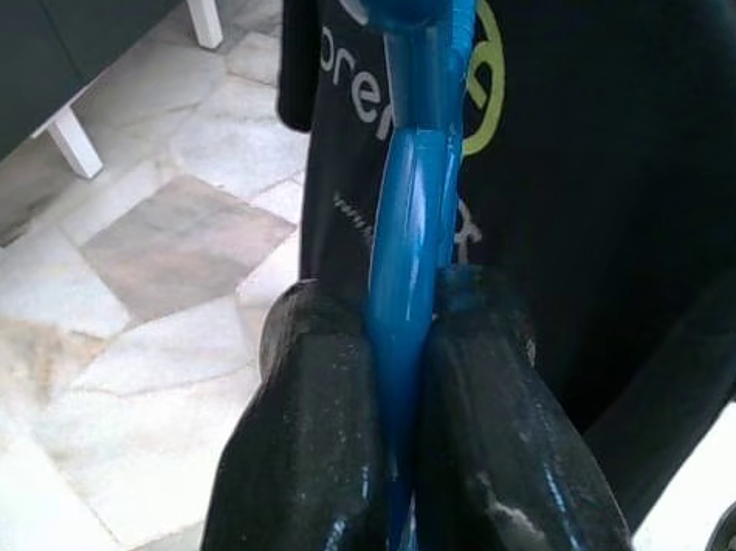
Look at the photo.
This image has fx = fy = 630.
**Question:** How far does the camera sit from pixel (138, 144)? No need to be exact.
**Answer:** 113 centimetres

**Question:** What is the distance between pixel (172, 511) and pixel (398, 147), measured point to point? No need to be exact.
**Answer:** 82 centimetres

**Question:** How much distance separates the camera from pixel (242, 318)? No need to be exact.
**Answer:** 94 centimetres

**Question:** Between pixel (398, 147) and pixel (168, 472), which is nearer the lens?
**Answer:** pixel (398, 147)

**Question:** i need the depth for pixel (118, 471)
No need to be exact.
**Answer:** 83 centimetres

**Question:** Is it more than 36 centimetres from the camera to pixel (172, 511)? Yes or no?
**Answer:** yes

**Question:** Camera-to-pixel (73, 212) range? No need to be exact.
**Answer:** 106 centimetres

